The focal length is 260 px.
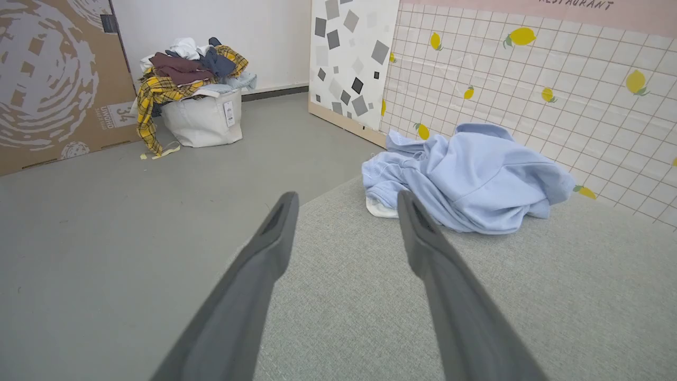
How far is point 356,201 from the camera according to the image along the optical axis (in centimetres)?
36.4

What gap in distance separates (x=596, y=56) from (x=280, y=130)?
132.1 cm

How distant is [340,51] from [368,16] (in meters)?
0.222

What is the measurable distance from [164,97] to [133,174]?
0.341 m

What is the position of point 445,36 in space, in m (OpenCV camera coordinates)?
(0.398, -0.535, 0.940)

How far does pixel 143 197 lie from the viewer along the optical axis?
36.63 inches

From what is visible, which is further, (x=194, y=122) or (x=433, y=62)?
(x=194, y=122)

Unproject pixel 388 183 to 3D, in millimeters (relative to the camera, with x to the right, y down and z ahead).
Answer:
(64, 2, 328)

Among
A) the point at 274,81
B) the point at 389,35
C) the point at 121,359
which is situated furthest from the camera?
the point at 274,81

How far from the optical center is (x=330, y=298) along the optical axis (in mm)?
240

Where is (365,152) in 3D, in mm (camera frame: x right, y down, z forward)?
(140, -151, 1312)

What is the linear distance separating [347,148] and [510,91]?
739 mm

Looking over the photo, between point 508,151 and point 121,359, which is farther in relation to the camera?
point 121,359

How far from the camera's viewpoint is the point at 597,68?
2.241 feet

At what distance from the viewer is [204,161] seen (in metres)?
1.160

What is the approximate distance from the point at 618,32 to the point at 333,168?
99.7 centimetres

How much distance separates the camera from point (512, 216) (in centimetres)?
29.7

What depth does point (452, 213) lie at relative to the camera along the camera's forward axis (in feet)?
0.971

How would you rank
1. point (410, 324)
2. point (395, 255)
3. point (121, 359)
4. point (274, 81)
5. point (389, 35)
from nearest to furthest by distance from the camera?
point (410, 324), point (395, 255), point (121, 359), point (389, 35), point (274, 81)

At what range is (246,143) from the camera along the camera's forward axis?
1326mm

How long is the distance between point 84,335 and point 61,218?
50.5 cm

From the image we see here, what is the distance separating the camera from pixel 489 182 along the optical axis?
0.301m

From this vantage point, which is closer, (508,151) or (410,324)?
(410,324)
